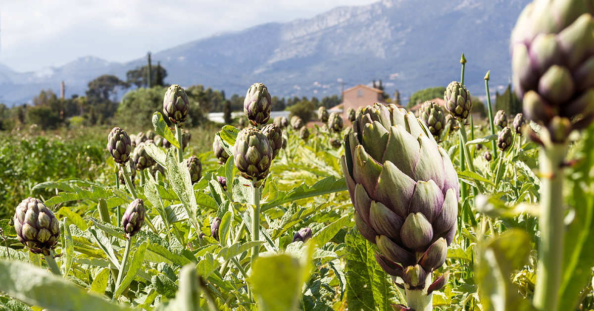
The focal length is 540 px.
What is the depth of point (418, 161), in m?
0.772
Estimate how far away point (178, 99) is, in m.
1.242
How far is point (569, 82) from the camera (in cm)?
44.2
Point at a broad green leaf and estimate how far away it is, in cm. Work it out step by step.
Position in the image: (163, 129)
Edge pixels: (153, 113), (175, 147)
Span in the image = sqrt((175 - 153)^2 + (147 - 113)^2) = 40 px
Actual span: about 8.6 cm
Depth = focal length * actual span / span in the image = 540 * 8.6 / 40 = 116.1 cm
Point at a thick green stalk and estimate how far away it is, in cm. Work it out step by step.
Position in the image: (123, 266)
Edge pixels: (113, 301), (130, 237)
Span in the image = sqrt((130 - 113)^2 + (301 - 237)^2) = 66 px
Actual span: about 10.2 cm
Depth = focal length * actual span / span in the image = 540 * 10.2 / 66 = 83.5 cm
